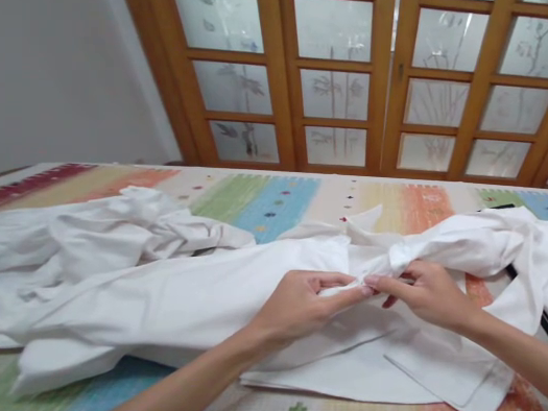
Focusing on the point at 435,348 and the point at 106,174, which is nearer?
the point at 435,348

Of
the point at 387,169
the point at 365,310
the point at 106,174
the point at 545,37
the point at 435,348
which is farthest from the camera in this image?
the point at 387,169

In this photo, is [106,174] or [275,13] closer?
[106,174]

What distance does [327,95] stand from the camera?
2040 mm

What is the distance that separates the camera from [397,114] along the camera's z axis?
194.2cm

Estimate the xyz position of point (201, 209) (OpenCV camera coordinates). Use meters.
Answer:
(-0.128, 0.012, 0.732)

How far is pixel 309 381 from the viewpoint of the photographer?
0.333m

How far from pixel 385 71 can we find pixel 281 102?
66.9cm

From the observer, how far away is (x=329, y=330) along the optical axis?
0.374m

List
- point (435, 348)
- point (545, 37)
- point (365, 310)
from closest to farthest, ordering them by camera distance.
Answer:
point (435, 348), point (365, 310), point (545, 37)

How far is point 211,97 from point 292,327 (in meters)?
2.212

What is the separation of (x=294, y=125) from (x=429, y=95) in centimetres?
90.2

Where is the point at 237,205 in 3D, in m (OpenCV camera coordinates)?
(-0.063, 0.000, 0.740)

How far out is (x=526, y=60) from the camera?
1497 mm

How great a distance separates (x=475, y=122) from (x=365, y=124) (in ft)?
2.365

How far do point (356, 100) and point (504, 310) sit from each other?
198.5 cm

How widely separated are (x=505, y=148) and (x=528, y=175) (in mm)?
324

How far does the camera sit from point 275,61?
1965 millimetres

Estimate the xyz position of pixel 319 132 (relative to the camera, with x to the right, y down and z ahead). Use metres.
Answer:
(0.314, -0.653, 2.246)

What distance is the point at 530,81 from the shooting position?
157.4 cm

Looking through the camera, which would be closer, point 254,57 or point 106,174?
point 106,174

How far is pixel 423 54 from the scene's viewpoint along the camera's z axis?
1714 mm

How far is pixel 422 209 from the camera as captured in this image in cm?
65.4
